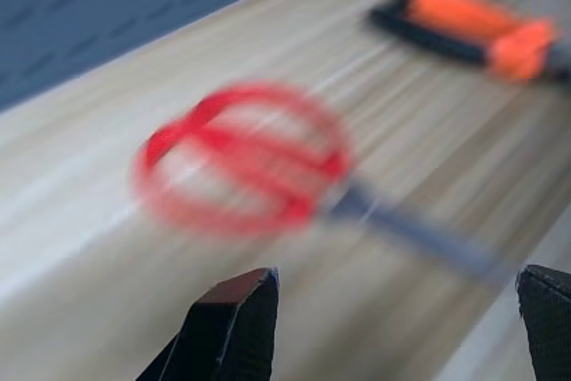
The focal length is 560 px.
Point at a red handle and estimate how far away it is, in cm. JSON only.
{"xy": [241, 154], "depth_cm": 25.3}
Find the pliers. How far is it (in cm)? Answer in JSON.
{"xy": [452, 24], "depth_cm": 32.8}
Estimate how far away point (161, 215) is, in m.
0.231
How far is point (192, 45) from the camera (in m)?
0.317
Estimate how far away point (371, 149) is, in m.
0.262
